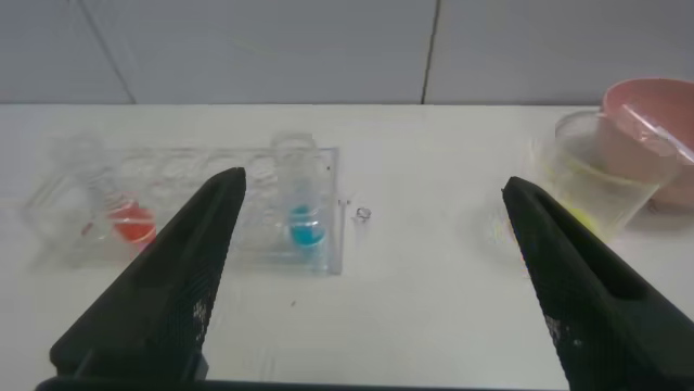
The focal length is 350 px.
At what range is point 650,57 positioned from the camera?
41.2cm

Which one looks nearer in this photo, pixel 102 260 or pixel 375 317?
pixel 375 317

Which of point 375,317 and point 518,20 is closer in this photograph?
point 375,317

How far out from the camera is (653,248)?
31.4 centimetres

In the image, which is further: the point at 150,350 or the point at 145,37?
the point at 145,37

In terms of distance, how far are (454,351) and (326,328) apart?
0.316 ft

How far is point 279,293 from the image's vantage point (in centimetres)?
29.1

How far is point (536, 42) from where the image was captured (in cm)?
40.4

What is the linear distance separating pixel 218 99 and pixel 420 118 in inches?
10.65

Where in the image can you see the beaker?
(602,178)

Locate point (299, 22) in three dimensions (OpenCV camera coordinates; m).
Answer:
(-0.051, -0.200, 0.397)

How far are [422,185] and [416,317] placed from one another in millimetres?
146

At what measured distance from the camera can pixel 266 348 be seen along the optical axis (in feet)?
0.857

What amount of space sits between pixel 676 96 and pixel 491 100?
0.599ft

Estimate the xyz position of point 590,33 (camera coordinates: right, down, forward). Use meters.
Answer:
(0.278, -0.188, 0.394)

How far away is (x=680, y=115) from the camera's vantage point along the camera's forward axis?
1.207 ft

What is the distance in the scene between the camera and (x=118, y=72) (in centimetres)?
45.1

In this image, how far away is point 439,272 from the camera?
0.302 meters
